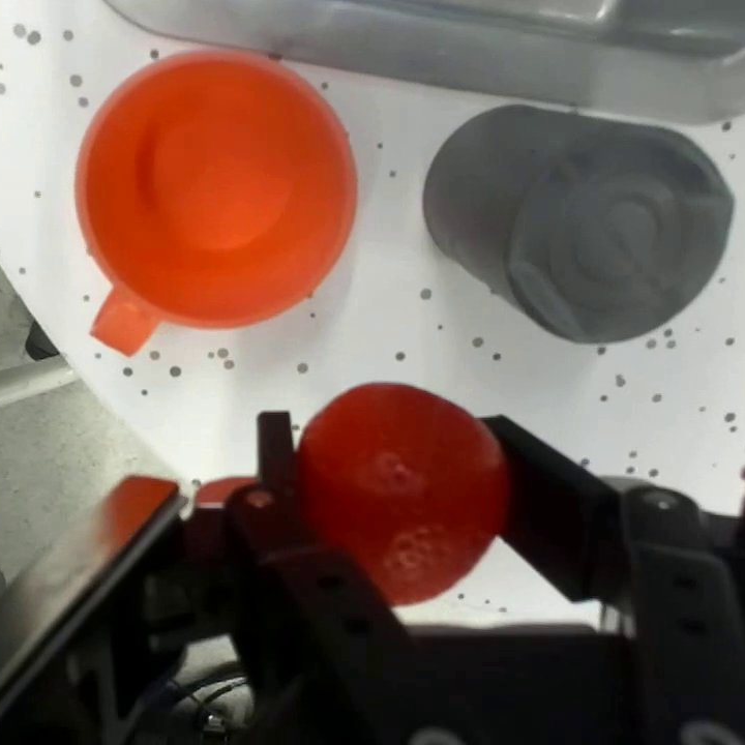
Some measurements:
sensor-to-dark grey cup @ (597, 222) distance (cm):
14
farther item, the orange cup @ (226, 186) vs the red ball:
orange cup
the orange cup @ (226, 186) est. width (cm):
6
